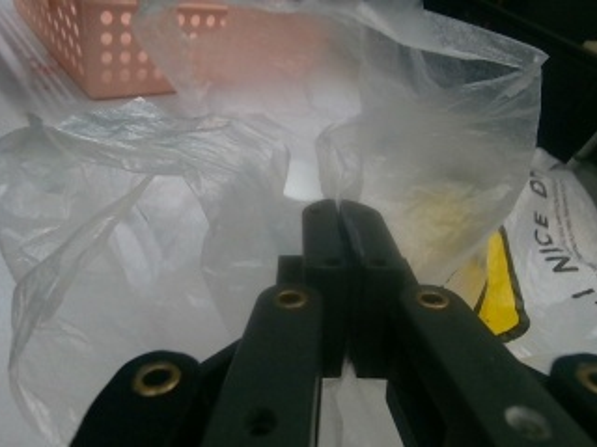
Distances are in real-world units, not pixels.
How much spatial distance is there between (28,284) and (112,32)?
0.681 ft

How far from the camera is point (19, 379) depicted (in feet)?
0.56

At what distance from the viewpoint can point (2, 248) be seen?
0.21 metres

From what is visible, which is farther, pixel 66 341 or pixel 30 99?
pixel 30 99

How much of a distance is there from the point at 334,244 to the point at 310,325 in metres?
0.03

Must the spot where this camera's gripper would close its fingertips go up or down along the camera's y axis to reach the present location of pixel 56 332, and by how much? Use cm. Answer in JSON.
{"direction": "down", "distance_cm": 4.4}

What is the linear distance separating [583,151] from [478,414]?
5.537ft

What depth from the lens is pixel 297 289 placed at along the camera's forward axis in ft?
0.25

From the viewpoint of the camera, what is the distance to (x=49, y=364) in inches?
7.00

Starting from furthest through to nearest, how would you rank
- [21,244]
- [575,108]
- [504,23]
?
[575,108] → [504,23] → [21,244]

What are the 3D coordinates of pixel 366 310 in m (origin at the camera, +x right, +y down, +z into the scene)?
(0.013, 0.017, 0.079)

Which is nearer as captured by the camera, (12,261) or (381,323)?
(381,323)

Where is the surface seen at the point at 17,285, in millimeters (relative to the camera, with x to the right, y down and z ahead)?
(-137, 31, 199)

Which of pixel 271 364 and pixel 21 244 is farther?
pixel 21 244

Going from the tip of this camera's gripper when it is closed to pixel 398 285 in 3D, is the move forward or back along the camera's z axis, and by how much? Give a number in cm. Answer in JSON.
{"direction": "back", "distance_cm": 3.3}

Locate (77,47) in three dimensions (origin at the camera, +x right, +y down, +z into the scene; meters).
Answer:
(-0.172, -0.138, 0.317)

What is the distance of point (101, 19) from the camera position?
11.72 inches

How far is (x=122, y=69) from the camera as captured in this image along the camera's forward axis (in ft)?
1.10

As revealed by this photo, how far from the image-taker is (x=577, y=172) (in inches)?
56.73

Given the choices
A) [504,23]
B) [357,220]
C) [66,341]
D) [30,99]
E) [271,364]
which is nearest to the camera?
[271,364]

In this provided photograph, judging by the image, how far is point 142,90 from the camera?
14.14 inches

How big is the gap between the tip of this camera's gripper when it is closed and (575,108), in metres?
1.68

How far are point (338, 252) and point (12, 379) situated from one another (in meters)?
0.16

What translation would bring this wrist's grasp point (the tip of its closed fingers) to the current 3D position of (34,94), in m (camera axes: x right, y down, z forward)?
(-0.221, -0.110, 0.212)

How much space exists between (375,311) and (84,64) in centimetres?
33.2

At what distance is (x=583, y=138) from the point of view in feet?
4.59
